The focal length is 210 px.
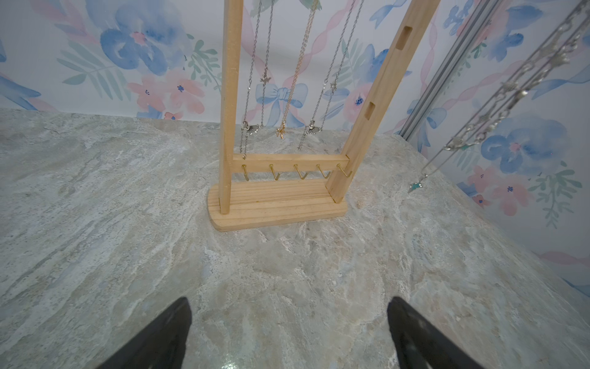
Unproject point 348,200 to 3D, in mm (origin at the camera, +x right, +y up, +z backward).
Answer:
(120, -24, -427)

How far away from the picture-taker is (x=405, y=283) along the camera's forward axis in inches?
12.62

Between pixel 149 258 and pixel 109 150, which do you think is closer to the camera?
pixel 149 258

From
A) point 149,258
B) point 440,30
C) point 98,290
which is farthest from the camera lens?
point 440,30

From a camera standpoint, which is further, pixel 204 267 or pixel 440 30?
pixel 440 30

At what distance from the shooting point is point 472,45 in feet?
1.893

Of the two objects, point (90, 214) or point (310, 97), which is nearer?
point (90, 214)

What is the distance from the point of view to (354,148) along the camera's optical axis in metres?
0.340

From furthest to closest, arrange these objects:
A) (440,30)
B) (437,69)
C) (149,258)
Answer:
(437,69) > (440,30) > (149,258)

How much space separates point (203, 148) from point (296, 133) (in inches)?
9.98

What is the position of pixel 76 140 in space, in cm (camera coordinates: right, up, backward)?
(-37.3, 7.7, -35.8)

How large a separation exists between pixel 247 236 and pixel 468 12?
0.773m

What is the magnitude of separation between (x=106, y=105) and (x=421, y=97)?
87.3 centimetres

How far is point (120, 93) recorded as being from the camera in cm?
42.9

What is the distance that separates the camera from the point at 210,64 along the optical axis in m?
0.448

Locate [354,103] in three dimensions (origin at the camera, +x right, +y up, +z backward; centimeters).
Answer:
(19.5, 24.2, -63.1)

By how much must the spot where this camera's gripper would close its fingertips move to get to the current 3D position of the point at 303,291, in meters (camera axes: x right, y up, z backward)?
(0.017, -0.079, -0.179)

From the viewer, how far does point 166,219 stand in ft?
0.978

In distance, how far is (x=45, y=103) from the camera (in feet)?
1.311

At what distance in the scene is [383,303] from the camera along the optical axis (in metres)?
0.289

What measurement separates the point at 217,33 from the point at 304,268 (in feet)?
1.481

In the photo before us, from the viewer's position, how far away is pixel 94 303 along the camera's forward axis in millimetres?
212

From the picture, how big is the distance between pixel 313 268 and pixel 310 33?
0.475 m

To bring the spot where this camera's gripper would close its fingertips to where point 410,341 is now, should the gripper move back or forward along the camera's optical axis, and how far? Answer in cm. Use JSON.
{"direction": "back", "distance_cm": 1.8}

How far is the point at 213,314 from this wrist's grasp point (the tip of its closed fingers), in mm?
181

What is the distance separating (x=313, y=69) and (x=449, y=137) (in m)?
0.478

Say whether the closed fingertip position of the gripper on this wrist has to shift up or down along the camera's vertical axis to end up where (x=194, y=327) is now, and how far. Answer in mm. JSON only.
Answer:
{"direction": "down", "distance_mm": 89}
